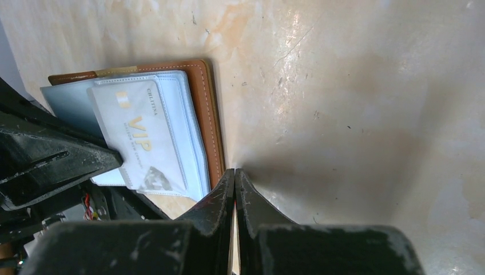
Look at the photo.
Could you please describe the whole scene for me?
A black gripper reaches over a smooth beige surface with a slight shine. On the left, by one of its fingers, is a pale card marked "VIP" on a light blue layer, with a brown stitched edge around it. The right side of the surface is mostly empty, with soft shadows across it.

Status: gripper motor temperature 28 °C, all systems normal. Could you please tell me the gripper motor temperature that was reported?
The reported gripper motor temperature is 28 °C.

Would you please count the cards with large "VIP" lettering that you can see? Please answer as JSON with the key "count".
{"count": 1}

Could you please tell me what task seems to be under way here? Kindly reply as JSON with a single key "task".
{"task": "handling a pale card together with a brown-edged, wallet-like item"}

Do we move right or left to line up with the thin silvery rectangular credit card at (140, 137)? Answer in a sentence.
With respect to the fingers, the thin silvery rectangular credit card at (140, 137) is located on the left.

